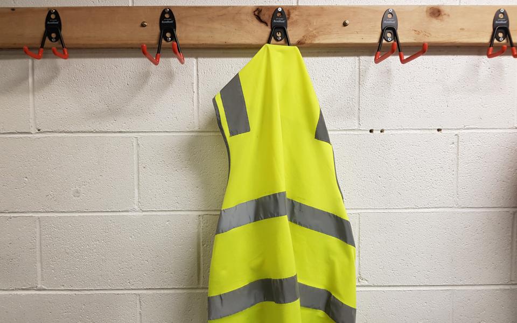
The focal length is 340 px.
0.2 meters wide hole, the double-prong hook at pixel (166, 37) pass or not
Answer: Yes
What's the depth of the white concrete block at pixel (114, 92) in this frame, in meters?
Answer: 0.864 meters
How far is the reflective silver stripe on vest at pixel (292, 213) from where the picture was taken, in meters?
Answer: 0.788 meters
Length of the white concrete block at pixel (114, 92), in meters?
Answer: 0.400 meters
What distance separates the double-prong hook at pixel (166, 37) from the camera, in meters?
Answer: 0.814 meters
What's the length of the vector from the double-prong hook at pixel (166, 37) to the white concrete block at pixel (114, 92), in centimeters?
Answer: 19.6 centimeters
